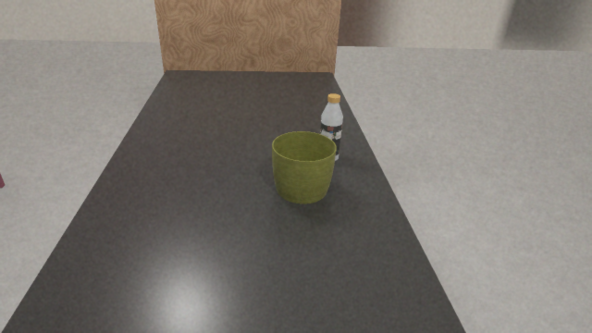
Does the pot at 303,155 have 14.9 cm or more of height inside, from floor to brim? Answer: no
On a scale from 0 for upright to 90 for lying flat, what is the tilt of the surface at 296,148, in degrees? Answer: 3
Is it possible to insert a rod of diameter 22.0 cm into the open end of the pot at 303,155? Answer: no
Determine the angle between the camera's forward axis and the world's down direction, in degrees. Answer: 59
